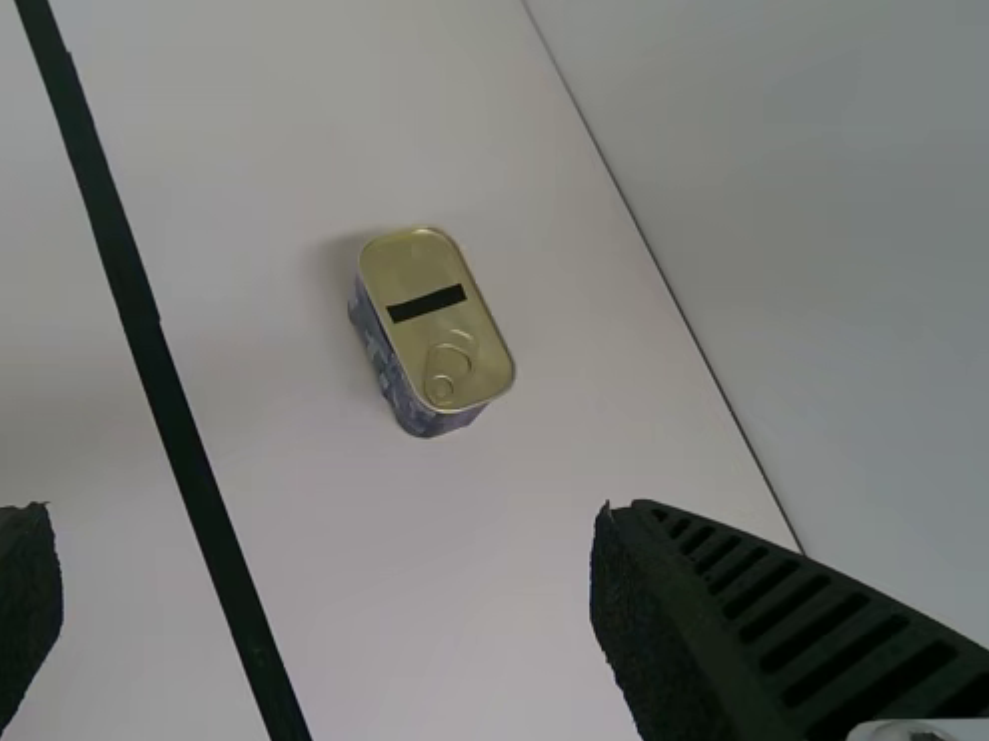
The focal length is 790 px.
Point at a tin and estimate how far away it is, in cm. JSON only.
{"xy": [430, 326], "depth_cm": 39.2}
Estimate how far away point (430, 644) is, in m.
0.39
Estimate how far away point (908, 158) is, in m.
0.34
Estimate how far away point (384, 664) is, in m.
0.38
